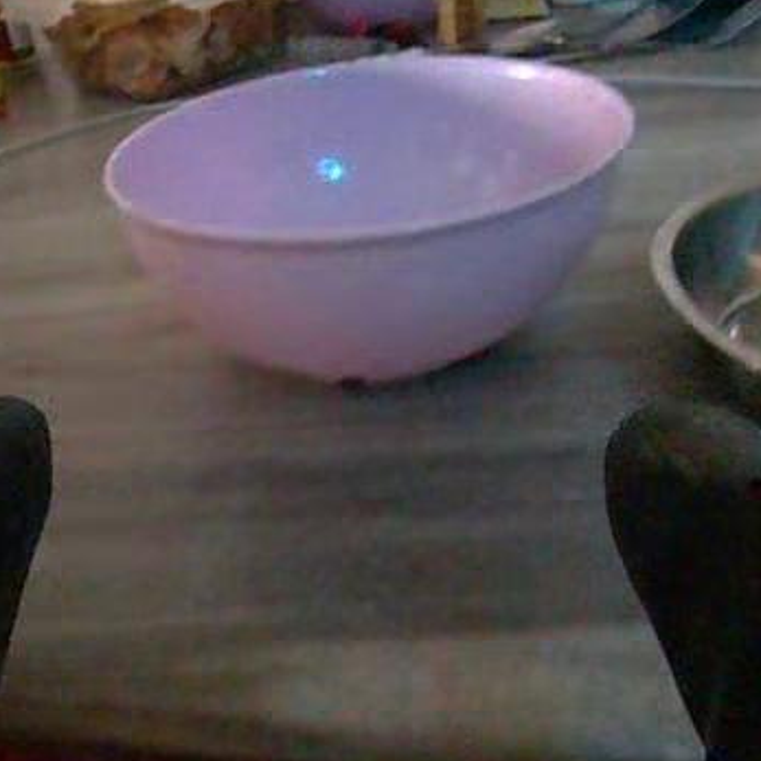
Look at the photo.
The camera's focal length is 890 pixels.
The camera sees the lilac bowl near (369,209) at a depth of 30.1 centimeters.
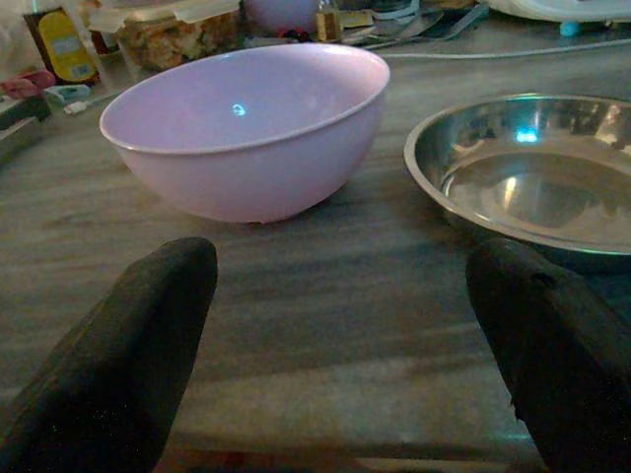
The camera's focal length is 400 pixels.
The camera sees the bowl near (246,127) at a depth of 25.7 centimeters.
